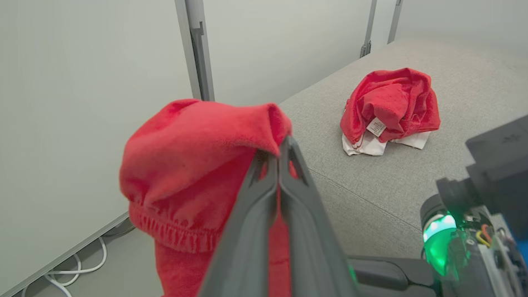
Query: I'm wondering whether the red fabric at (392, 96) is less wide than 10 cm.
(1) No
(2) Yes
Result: 1
